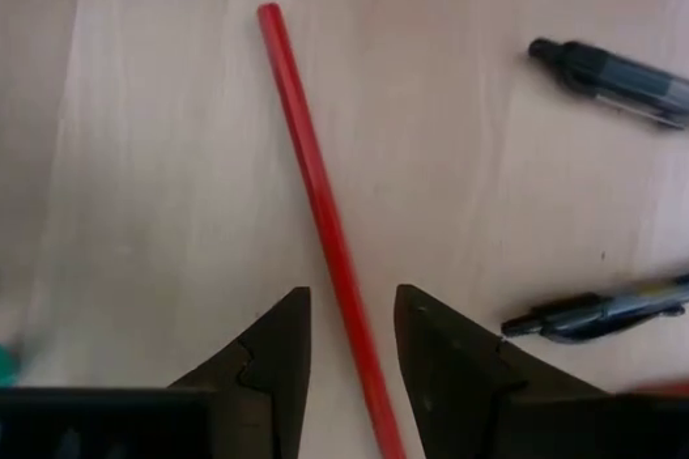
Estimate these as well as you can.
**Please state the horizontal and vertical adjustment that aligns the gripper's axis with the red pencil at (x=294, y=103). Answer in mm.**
14 mm to the left; 48 mm up

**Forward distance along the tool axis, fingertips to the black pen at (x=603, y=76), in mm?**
38 mm

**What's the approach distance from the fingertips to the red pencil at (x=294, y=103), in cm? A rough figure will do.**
4 cm

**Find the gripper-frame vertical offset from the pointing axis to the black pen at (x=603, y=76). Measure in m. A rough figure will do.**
0.06 m up

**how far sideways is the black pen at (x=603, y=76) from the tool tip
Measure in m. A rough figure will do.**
0.08 m to the right

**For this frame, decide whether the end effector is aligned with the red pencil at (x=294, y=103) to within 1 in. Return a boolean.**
false

